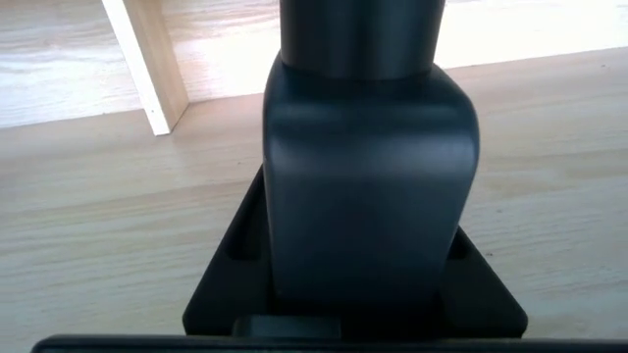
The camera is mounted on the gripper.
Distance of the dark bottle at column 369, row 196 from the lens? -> Close to 5.8 centimetres.
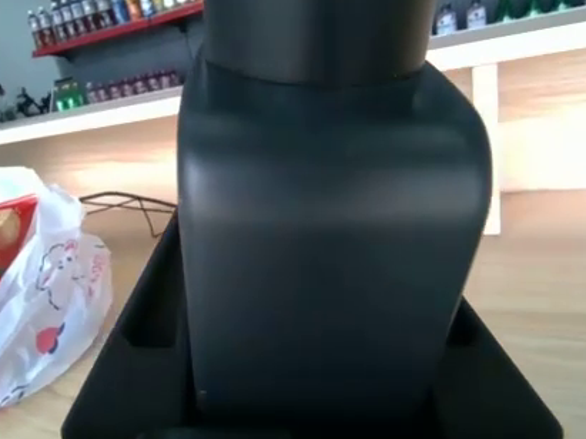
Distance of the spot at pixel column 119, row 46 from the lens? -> Close to 244.4 centimetres.
